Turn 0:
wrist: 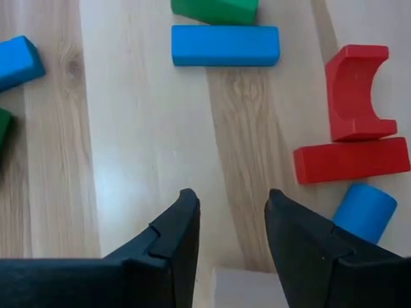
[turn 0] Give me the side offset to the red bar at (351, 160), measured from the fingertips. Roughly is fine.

It's 3 inches right.

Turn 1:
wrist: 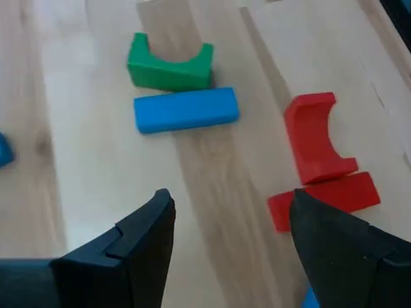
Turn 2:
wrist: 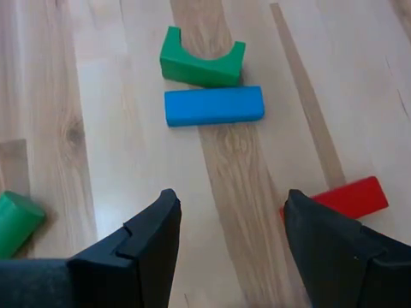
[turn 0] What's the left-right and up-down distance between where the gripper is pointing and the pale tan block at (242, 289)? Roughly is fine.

1 inch right and 4 inches down should do it.

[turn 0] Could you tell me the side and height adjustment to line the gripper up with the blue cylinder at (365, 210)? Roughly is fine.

The offset is 3 inches right and 1 inch down.

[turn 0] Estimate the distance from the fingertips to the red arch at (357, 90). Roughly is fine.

Around 6 inches to the red arch at (357, 90).

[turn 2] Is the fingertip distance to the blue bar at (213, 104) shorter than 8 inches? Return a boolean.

True

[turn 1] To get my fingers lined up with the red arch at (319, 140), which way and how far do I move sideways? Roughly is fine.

Just about 3 inches right.

